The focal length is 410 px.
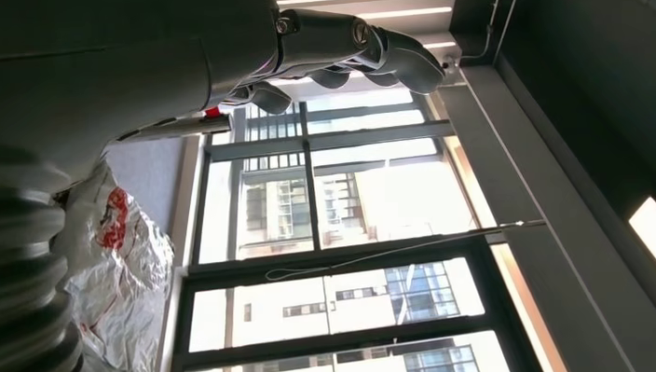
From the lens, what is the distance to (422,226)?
2.855m

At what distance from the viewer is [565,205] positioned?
2.508m

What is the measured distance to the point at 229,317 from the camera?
2.715 metres

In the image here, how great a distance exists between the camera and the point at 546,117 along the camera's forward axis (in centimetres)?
260.2

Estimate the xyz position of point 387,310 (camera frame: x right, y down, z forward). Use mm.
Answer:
(383, 809, 2580)

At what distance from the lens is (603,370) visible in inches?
82.06

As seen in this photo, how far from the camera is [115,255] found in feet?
1.730

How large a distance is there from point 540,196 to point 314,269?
5.099 feet

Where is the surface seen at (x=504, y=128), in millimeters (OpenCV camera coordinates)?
(1235, -404, 2787)

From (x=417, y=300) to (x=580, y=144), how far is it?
4.631ft

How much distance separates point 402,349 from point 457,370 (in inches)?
13.27

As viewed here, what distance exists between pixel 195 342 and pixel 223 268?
51.8cm

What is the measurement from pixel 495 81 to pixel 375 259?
160.9cm

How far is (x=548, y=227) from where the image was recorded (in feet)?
8.393

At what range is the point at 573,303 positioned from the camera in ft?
7.580

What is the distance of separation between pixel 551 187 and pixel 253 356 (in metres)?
2.188

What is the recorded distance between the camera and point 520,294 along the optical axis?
2.491 m

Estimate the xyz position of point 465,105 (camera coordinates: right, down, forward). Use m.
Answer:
(1.039, -0.606, 3.022)
